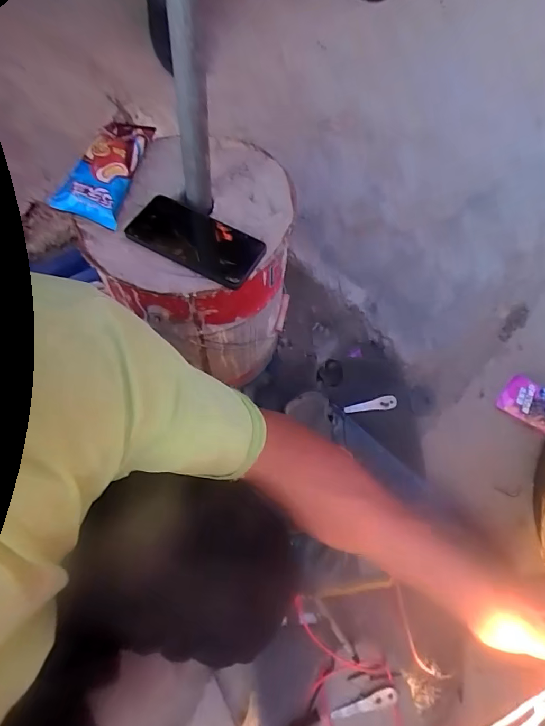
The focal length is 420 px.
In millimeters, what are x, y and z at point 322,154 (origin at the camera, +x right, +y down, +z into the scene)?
(118, -495, 1003)

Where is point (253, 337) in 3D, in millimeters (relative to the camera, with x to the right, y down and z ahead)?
(-29, -40, 663)

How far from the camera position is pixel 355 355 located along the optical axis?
86.7cm

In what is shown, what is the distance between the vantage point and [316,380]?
834 mm

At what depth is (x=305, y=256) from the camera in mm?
867

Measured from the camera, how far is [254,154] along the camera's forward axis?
25.13 inches

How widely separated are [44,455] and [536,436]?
0.826 m

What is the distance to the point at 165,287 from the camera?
499 millimetres

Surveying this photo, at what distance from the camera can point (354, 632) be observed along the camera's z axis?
0.623 meters

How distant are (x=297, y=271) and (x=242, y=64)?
2.203 ft

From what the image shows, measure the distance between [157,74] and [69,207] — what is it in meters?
0.636

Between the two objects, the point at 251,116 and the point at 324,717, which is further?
the point at 251,116

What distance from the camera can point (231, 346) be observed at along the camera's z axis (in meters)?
0.653

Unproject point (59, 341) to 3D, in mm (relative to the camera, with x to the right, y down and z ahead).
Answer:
(-121, -12, 241)

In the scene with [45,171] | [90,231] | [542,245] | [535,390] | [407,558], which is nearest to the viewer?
[407,558]

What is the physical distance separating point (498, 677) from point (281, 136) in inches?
45.22

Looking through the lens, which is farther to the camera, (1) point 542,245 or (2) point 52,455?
(1) point 542,245

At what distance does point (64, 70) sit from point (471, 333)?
1036 mm

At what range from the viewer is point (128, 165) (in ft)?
1.870

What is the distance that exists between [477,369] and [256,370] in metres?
0.441

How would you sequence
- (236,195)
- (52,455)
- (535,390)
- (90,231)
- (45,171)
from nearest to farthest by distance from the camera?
(52,455), (90,231), (236,195), (535,390), (45,171)

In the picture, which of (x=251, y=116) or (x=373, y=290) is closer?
(x=373, y=290)

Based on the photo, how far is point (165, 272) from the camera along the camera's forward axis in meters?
0.512
